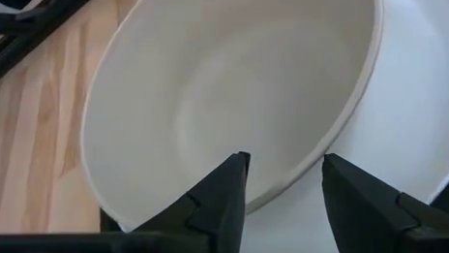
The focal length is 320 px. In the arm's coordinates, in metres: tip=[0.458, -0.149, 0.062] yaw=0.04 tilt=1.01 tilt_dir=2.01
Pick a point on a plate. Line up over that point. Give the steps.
Plate: pixel (409, 136)
Spot straight below the gripper: (347, 209)
Offset right in the image ~ 0.035 m
Offset up in the image ~ 0.030 m
Image right, in the arm's axes = (cos(yaw), sin(yaw)) = (cos(0.04), sin(0.04)) = (0.999, 0.040)
Image up, in the arm's axes = (-sin(yaw), cos(yaw)) = (-0.040, 0.999)
Move = offset right * image right + offset up * image up = 0.035 * (0.999, 0.040) + 0.030 * (-0.040, 0.999) = (0.034, 0.031) m
New position = tip + move = (0.458, -0.149) + (0.034, 0.031) = (0.492, -0.118) m
Length of the move = sqrt(0.034**2 + 0.031**2) = 0.046 m
Lined up before moving (within 0.02 m)? 0.046 >= 0.02, so no
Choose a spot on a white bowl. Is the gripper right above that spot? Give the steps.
White bowl: pixel (233, 74)
Spot straight below the gripper: (347, 209)
Offset right in the image ~ -0.066 m
Offset up in the image ~ 0.102 m
Image right, in the arm's axes = (cos(yaw), sin(yaw)) = (cos(0.04), sin(0.04)) = (0.999, 0.040)
Image up, in the arm's axes = (-sin(yaw), cos(yaw)) = (-0.040, 0.999)
Move = offset right * image right + offset up * image up = -0.066 * (0.999, 0.040) + 0.102 * (-0.040, 0.999) = (-0.070, 0.099) m
New position = tip + move = (0.458, -0.149) + (-0.070, 0.099) = (0.388, -0.050) m
Length of the move = sqrt((-0.070)**2 + 0.099**2) = 0.121 m
Lined up (within 0.02 m)? 0.121 >= 0.02, so no
